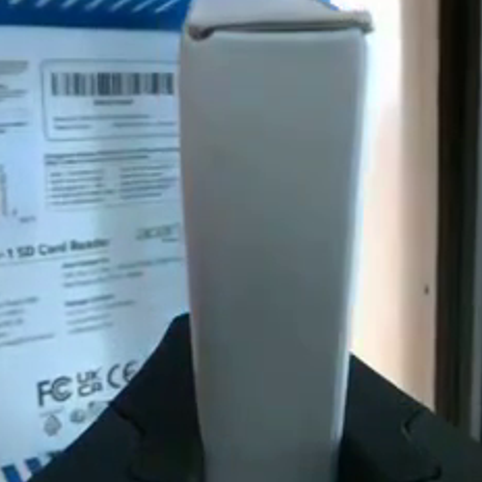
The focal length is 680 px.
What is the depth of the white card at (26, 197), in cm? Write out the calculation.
Physical size ≈ 11.2 cm
Opposite edges: (21, 27), (35, 457)
Apparent size = √((35 - 21)² + (457 - 27)²) = 430 px
Distance from the camera = focal length × physical size / apparent size = 680 × 11.2 / 430 = 17.7 cm
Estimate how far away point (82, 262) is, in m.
0.187
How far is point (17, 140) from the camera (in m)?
0.170
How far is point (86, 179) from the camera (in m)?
0.184
